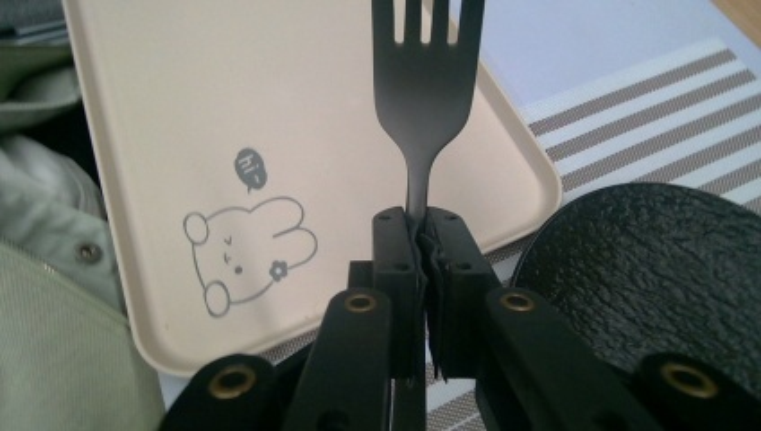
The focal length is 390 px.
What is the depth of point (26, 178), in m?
0.28
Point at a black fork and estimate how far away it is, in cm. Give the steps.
Location: (426, 81)
Endpoints: (377, 111), (469, 111)
Size in the image = 469 − 377 = 92 px
Physical size ≈ 2.3 cm
Distance = focal length × physical size / size in the image = 390 × 2.3 / 92 = 9.7 cm
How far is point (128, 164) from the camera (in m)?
0.25
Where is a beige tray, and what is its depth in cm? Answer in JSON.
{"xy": [270, 108], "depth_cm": 27.7}
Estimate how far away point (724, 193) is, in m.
0.27
